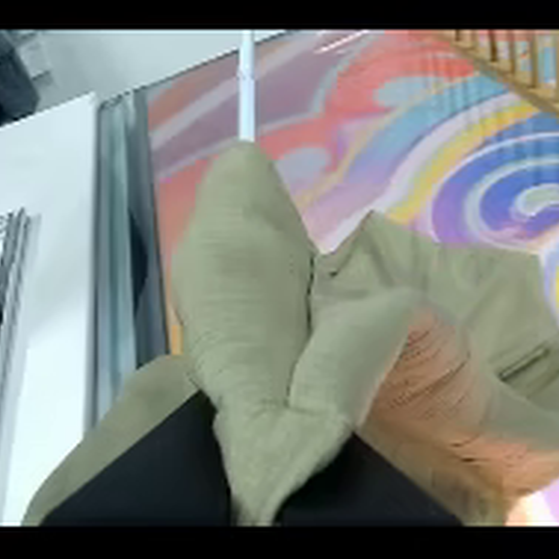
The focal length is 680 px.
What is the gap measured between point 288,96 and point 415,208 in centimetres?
34.2

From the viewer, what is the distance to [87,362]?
59.6 centimetres

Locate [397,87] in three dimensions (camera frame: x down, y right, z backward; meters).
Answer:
(-0.232, 0.142, -0.841)

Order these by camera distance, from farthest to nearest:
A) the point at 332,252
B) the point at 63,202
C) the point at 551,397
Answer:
1. the point at 63,202
2. the point at 332,252
3. the point at 551,397

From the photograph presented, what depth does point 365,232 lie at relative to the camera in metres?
0.600

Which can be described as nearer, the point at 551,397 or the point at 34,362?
the point at 551,397

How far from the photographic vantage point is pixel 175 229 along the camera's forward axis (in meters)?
0.737

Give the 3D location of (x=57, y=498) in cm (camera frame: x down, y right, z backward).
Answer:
(15.8, -16.0, -47.4)

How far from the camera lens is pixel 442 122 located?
0.745 m

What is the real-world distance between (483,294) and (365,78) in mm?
461

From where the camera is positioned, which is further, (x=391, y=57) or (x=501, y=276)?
(x=391, y=57)

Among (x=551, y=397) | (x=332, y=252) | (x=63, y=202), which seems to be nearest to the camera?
(x=551, y=397)

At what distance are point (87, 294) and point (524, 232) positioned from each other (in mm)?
413

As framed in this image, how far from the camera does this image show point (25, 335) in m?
0.649

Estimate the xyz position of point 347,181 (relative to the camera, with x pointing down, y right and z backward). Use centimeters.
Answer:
(-10.1, 7.0, -71.2)

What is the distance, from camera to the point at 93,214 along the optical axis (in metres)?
0.805

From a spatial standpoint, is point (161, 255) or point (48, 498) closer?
point (48, 498)

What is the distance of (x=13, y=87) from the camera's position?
1.360 meters

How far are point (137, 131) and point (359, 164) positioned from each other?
14.94 inches

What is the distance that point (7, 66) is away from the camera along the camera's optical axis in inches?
53.23

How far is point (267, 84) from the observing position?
960 mm

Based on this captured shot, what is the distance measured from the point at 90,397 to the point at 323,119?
0.453 meters

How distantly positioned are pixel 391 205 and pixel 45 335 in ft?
1.163
